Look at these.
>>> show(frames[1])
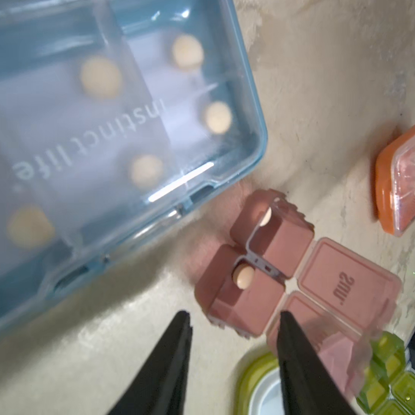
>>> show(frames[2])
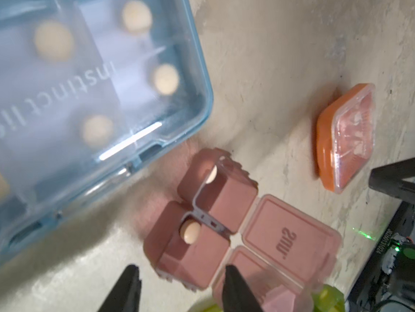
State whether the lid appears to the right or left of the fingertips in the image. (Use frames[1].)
right
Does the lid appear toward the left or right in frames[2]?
right
